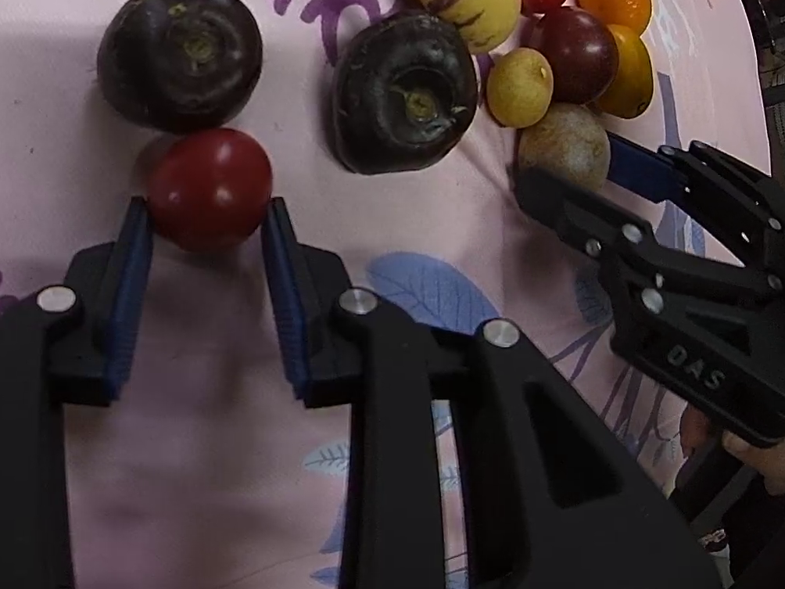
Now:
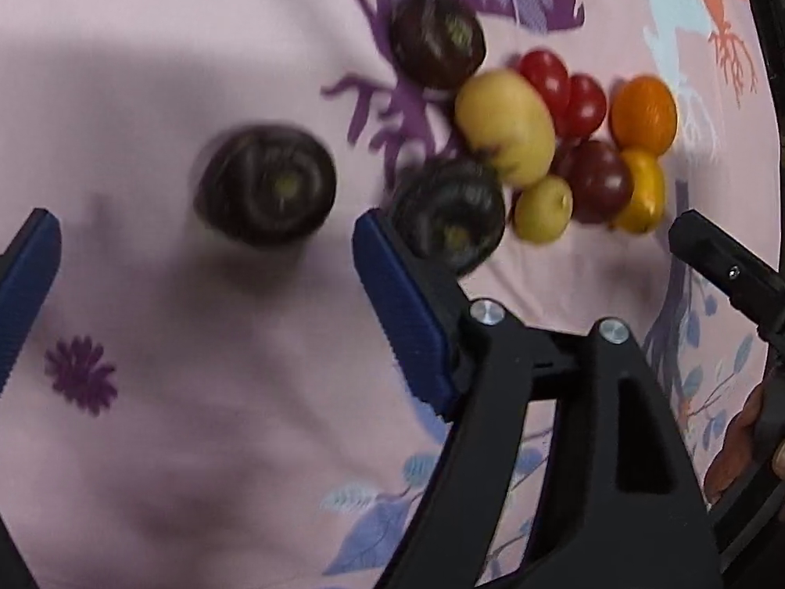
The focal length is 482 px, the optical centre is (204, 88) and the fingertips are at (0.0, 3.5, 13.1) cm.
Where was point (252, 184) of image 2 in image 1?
[155, 47]
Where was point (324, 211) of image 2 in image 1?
[251, 77]
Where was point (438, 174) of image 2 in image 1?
[385, 27]
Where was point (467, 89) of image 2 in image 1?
out of view
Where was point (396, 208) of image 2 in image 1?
[341, 81]
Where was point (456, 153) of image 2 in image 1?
[404, 11]
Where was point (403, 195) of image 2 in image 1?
[349, 63]
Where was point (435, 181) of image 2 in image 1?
[384, 36]
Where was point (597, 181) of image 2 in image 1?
[576, 48]
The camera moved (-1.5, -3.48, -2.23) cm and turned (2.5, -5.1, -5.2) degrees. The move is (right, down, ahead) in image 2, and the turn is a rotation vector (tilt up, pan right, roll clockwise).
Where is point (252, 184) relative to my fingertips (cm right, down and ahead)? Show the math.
In image 1: (155, 47)
Lens distortion: small
Corrected for the turn = (155, 47) rotated by (-2.5, 5.1, 5.2) degrees = (201, 66)
Disparity in y = 66 - 184 = -118 px
Pixels from centre = 66 - 88 = -22 px
Depth = (focal length · move down - pixels from centre · move ahead) / disparity = (482 · (-3.48) - (-22) · (-2.23)) / (-118) = (-1677.36 - 49.06) / (-118) = -1726.42 / (-118) = 14.6 cm
Right of the camera = (x - centre x) · depth / focal length = (252 - 204) · 14.6 / 482 = 1.5 cm
Down from the camera = (y - centre y) · depth / focal length = (184 - 88) · 14.6 / 482 = 2.9 cm
From the fingertips = (right, down, depth) - fingertips = (1.5, 2.9, 14.6) - (0.0, 3.5, 13.1) = (1.5, -0.6, 1.5) cm
Would closing now pinch that exact spot? no
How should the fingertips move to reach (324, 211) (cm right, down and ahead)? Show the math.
In image 1: (251, 77)
Lens distortion: small
Corrected for the turn = (251, 77) rotated by (-2.5, 5.1, 5.2) degrees = (295, 104)
Disparity in y = 104 - 211 = -107 px
Pixels from centre = 104 - 88 = 16 px
Depth = (focal length · move down - pixels from centre · move ahead) / disparity = (482 · (-3.48) - 16 · (-2.23)) / (-107) = (-1677.36 - (-35.68)) / (-107) = -1641.68 / (-107) = 15.3 cm
Right of the camera ≈ 4.0 cm
Down from the camera ≈ 4.1 cm
From the fingertips = (right, down, depth) - fingertips = (4.0, 4.1, 15.3) - (0.0, 3.5, 13.1) = (4.0, 0.6, 2.2) cm
Would closing now pinch that exact spot? no
